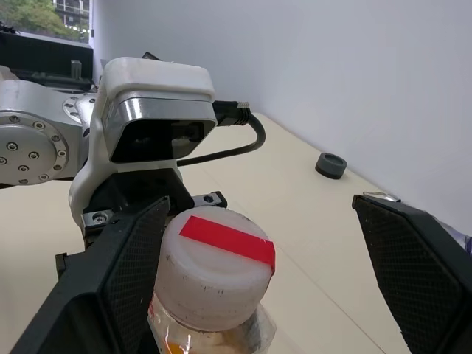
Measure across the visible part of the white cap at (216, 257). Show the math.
Real span ≈ 4.5 cm
Edge pixels: (205, 331), (225, 209)
Apparent span = √((225 − 205)² + (331 − 209)²) = 124 px
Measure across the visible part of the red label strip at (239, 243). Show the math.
Real span ≈ 3.6 cm
Edge pixels: (186, 222), (274, 258)
Apparent span = √((274 − 186)² + (258 − 222)²) = 95 px
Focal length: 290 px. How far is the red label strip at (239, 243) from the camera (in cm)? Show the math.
Distance from the camera = focal length × real span / apparent span = 290 × 3.6 / 95 = 11.0 cm
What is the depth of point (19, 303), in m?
0.247
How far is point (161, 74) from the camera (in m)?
0.117
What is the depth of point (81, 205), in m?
0.167
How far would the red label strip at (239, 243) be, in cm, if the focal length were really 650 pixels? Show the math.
Distance from the camera = focal length × real span / apparent span = 650 × 3.6 / 95 = 24.6 cm
